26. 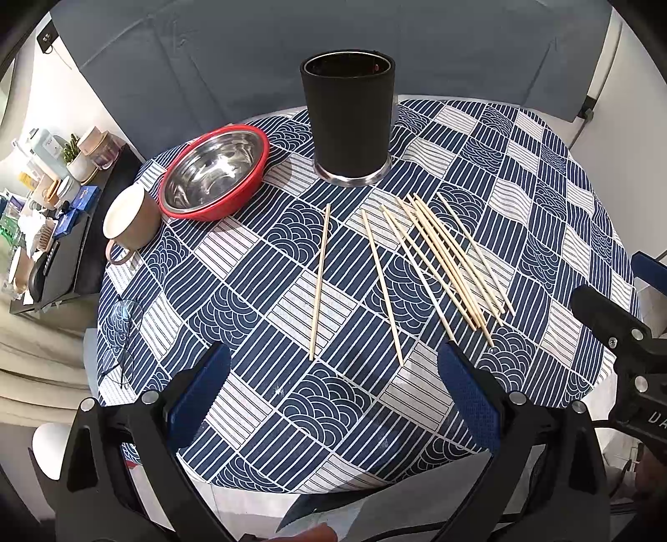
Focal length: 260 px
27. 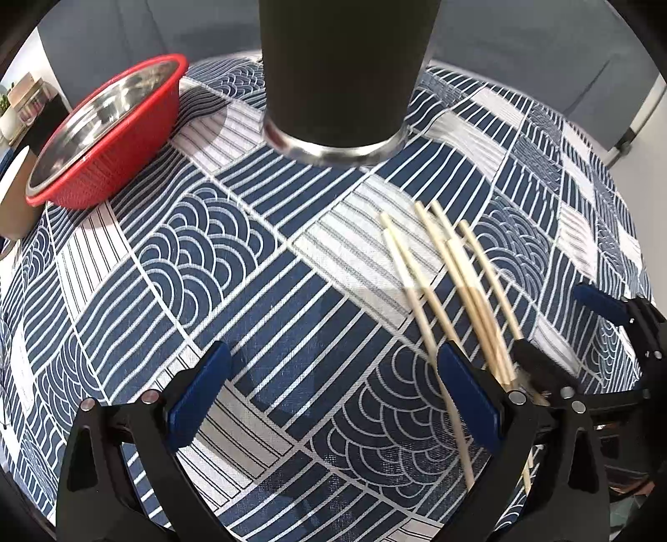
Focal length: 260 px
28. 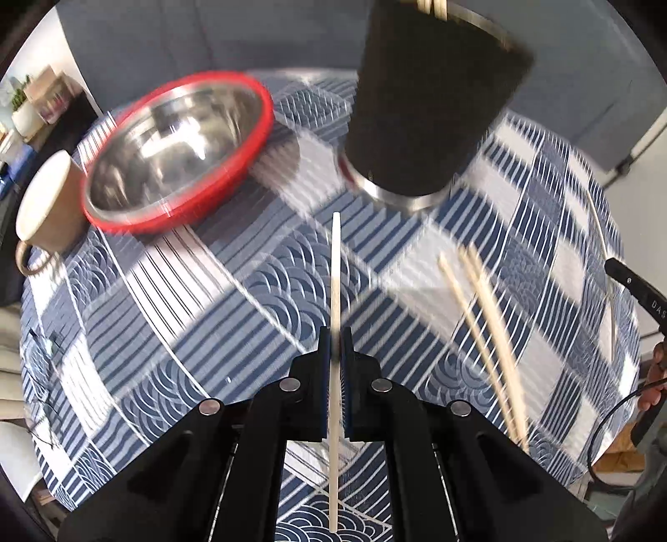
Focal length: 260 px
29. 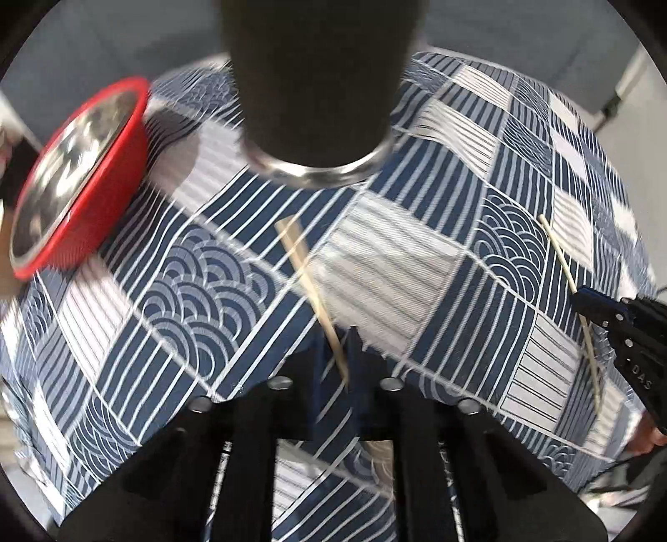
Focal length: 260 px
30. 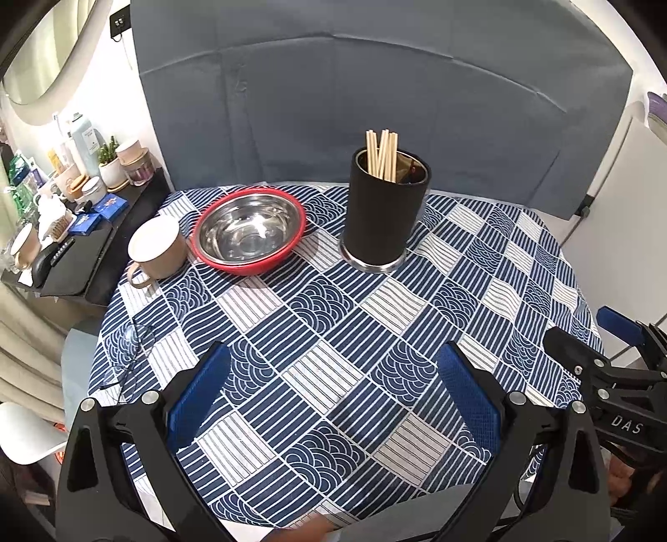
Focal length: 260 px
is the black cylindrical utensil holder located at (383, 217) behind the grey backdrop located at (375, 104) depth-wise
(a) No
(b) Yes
(a)
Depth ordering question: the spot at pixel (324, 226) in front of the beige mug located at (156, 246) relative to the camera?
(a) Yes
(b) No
(b)
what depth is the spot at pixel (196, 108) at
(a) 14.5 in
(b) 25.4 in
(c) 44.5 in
(a)
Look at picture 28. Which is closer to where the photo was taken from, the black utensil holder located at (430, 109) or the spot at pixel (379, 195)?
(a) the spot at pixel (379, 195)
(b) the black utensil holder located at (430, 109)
(b)
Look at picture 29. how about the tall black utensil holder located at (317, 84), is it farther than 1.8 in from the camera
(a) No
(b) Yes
(b)
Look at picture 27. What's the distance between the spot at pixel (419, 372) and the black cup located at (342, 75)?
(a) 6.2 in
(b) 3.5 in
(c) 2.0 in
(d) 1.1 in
(a)
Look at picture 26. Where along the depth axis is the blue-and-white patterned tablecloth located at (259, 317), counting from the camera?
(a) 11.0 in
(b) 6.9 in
(a)
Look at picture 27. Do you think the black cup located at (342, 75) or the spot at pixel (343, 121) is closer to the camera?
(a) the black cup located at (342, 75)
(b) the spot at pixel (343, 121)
(a)
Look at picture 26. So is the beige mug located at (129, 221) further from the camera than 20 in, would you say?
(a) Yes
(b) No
(b)
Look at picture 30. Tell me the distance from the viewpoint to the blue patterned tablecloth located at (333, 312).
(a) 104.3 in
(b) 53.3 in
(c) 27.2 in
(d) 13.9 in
(d)
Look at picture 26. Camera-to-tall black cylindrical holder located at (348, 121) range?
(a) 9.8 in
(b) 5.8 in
(a)
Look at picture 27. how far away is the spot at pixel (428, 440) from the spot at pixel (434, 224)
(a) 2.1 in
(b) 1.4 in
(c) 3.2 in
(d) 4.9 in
(d)
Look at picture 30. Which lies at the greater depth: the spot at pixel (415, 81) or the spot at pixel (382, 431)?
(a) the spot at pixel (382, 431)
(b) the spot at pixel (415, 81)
(b)
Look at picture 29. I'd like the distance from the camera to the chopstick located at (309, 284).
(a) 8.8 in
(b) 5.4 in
(b)
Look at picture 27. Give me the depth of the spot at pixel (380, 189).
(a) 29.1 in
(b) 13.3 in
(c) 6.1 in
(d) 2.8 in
(c)
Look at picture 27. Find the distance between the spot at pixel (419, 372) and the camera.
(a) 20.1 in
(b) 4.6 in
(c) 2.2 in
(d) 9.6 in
(b)
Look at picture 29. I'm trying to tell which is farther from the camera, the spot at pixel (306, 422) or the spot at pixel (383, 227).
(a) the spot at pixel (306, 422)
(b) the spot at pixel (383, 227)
(b)
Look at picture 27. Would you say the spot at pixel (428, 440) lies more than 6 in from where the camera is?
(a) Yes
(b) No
(b)
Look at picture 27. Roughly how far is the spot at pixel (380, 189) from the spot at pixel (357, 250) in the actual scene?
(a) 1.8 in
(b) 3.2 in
(a)
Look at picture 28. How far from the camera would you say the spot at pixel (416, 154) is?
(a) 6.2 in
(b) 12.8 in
(a)
